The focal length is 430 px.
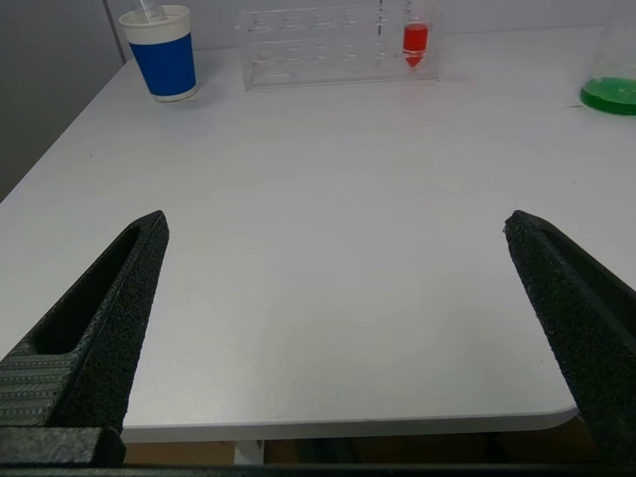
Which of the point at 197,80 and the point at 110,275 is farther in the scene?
the point at 197,80

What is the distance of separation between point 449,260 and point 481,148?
15.8cm

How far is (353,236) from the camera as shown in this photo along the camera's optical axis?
31.6 centimetres

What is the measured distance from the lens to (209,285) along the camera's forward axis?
28.5cm

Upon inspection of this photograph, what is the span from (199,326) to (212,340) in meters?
0.015

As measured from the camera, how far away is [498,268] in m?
0.286

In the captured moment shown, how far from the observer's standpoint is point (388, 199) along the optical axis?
34.8 centimetres

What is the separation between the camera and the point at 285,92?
0.520 metres

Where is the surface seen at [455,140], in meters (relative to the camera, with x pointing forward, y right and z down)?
(0.412, 0.131, -0.093)

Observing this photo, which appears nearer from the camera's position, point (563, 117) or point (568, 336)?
point (568, 336)

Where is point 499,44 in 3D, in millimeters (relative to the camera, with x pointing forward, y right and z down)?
(608, 256, -274)

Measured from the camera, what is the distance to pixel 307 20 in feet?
2.112

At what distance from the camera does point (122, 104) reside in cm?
52.6

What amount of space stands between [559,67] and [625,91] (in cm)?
11.7

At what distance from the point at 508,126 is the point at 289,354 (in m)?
0.330

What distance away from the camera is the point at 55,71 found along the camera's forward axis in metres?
0.707

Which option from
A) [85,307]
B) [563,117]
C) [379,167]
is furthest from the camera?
[563,117]

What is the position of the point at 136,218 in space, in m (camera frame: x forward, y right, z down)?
(0.342, -0.148, -0.016)

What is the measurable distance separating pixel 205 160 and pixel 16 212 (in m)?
0.169

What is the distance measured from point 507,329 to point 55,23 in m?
0.768

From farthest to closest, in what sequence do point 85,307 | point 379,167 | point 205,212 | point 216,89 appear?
1. point 216,89
2. point 379,167
3. point 205,212
4. point 85,307

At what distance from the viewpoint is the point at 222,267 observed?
0.296 m

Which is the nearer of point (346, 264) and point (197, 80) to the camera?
point (346, 264)
